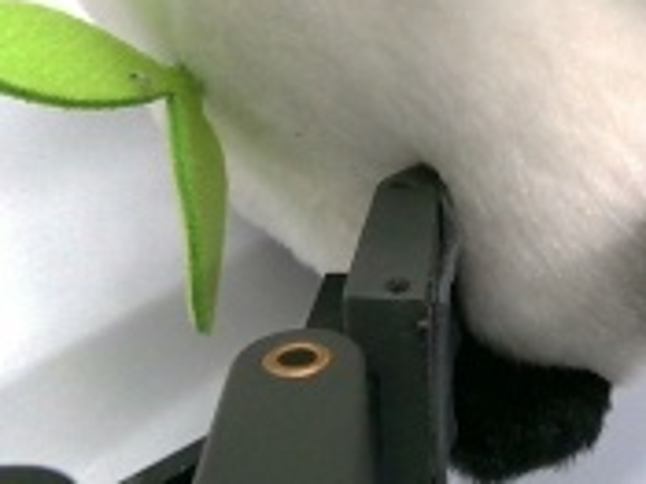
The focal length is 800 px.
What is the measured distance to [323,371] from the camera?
0.226ft

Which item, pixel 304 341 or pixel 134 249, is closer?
pixel 304 341

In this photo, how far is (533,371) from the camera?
10.0cm

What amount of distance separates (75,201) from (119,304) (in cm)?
2.4

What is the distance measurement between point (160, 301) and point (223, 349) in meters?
0.015

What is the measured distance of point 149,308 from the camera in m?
0.156

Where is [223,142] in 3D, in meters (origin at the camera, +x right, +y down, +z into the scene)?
(-0.014, -0.015, 0.120)

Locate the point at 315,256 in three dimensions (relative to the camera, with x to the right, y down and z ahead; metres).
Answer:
(-0.001, 0.002, 0.126)

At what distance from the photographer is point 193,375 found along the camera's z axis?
5.91 inches

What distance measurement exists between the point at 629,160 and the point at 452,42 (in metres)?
0.027

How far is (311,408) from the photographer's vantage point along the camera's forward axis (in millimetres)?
65

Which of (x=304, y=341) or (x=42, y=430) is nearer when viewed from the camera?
(x=304, y=341)

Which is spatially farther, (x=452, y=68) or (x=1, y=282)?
(x=1, y=282)

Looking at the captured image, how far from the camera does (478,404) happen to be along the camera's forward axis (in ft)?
0.332

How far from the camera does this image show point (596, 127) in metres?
0.082

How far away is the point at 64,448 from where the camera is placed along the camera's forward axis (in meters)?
0.142

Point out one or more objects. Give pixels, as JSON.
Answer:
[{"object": "green felt leaf", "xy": [38, 53]}]
